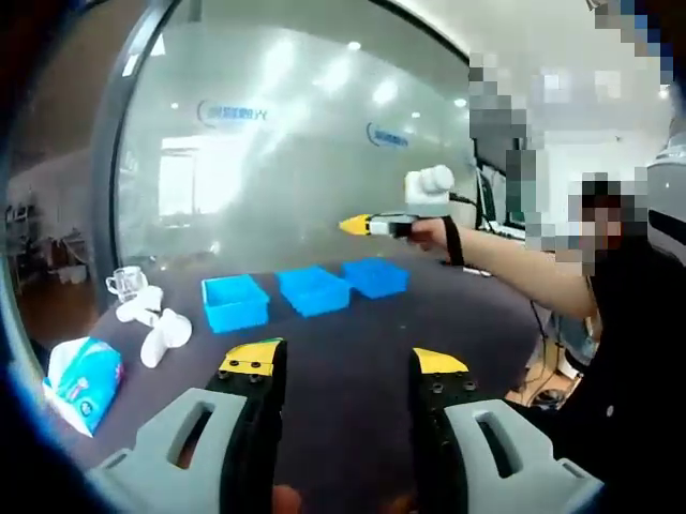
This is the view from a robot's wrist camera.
<question>What's the as-the-crow-flies distance from the surface at (x=411, y=280) to the surface at (x=193, y=117)?
A: 68.8 in
B: 134.7 in
C: 35.1 in</question>
<answer>C</answer>
<question>Work out how far the surface at (x=304, y=441) is from the camera's viewpoint.
A: 4.2 in
B: 6.4 in</question>
<answer>B</answer>
<question>How far away from the viewer does the surface at (x=192, y=250) sit?
A: 50.3 in
B: 23.3 in</question>
<answer>B</answer>
<question>How far does the camera sit from the surface at (x=411, y=280)?
A: 27.8 in
B: 16.5 in
C: 47.0 in</question>
<answer>A</answer>
<question>Which one is more distant from the lens: the surface at (x=193, y=117) or the surface at (x=364, y=342)?
A: the surface at (x=193, y=117)
B: the surface at (x=364, y=342)</question>
<answer>A</answer>
<question>Estimate how far from the lens the surface at (x=188, y=95) is.
A: 9.5 in
B: 18.4 in
C: 35.5 in
D: 68.7 in</question>
<answer>B</answer>
<question>Estimate how far from the lens the surface at (x=173, y=132) is.
A: 18.8 in
B: 9.3 in</question>
<answer>A</answer>
